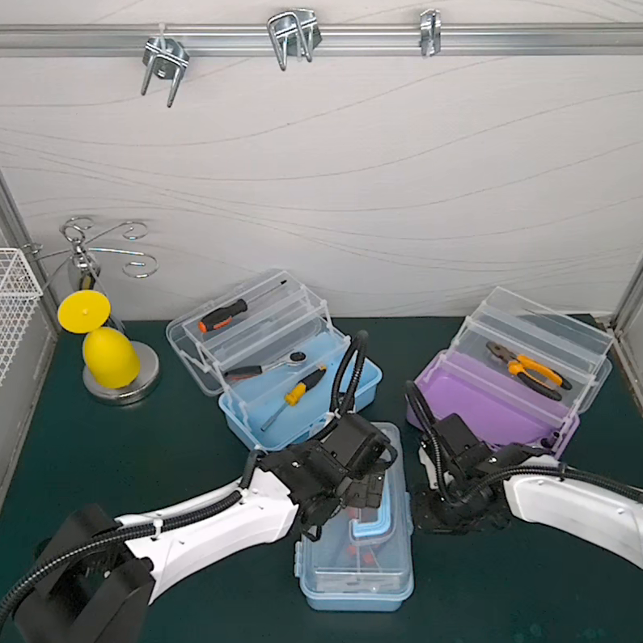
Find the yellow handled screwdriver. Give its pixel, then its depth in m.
(294, 395), 1.091 m
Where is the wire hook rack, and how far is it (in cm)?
(79, 253), 91.7 cm
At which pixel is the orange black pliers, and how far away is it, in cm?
(536, 375), 106.6 cm
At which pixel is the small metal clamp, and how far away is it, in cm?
(430, 39), 79.8 cm
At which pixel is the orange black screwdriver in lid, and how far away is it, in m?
(220, 319), 1.030 m
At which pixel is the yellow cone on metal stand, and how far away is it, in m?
(117, 369), 0.971 m
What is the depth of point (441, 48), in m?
0.803
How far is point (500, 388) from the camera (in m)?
1.017
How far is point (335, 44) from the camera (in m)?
0.813
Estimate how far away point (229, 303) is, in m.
1.052
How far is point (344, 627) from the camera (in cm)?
84.7
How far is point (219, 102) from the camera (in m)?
0.896
